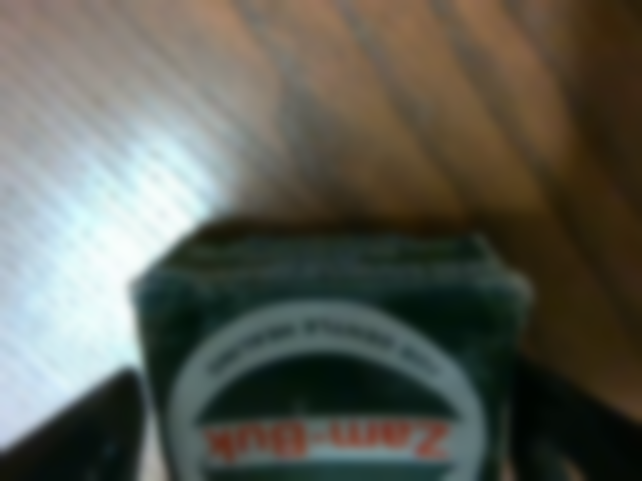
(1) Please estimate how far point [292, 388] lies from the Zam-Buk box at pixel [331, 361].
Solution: 0.3 inches
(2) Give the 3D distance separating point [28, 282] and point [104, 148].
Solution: 1.5 inches
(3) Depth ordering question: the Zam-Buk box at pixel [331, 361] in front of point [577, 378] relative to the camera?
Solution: yes
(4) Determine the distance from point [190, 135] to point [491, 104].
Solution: 2.3 inches
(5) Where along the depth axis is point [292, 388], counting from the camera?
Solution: 2.8 inches
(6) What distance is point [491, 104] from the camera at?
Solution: 3.2 inches
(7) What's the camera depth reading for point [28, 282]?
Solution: 3.8 inches
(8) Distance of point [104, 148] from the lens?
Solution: 3.4 inches
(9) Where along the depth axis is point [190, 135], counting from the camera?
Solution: 3.4 inches
